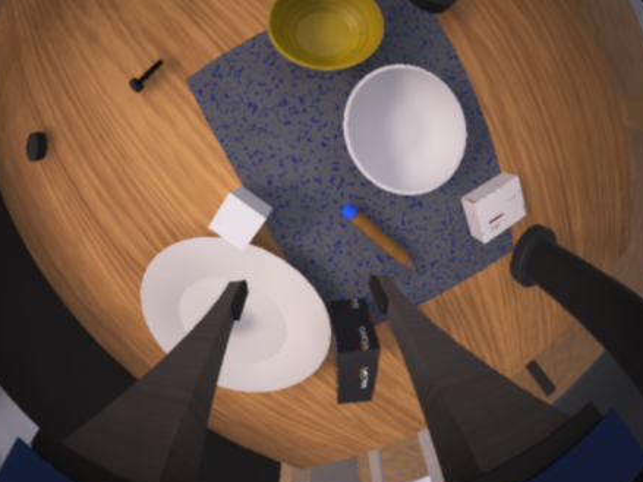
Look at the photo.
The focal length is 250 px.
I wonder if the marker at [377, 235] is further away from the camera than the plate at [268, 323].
no
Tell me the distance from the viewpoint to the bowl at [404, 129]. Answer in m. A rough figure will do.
0.21 m
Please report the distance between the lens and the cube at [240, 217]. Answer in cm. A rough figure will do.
20 cm
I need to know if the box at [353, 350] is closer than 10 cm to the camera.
no
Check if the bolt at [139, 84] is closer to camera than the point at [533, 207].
yes
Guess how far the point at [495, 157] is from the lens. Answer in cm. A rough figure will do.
23 cm
